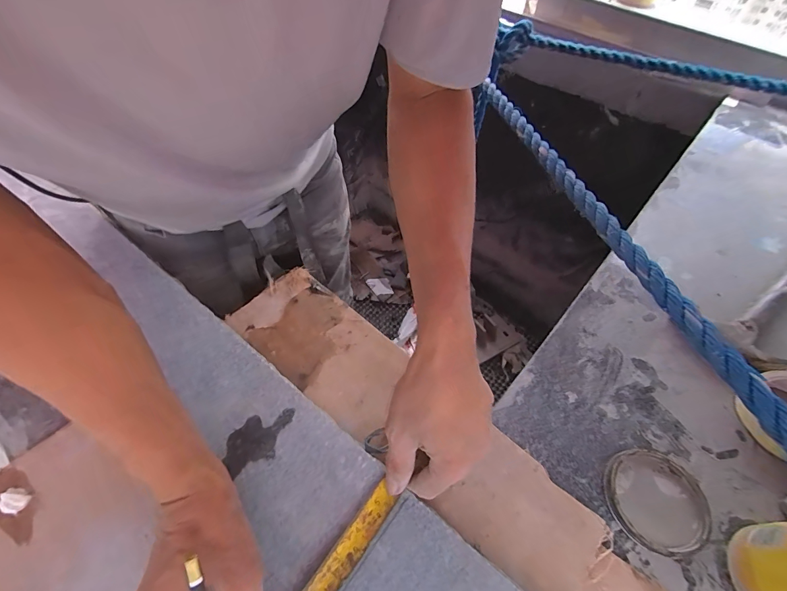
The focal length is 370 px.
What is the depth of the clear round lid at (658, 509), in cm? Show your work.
Edge pixels: (656, 451), (656, 553)
Physical span ≈ 9.6 cm
Apparent span = 553 − 451 = 102 px
Distance from the camera = focal length × physical span / apparent span = 370 × 9.6 / 102 = 34.8 cm
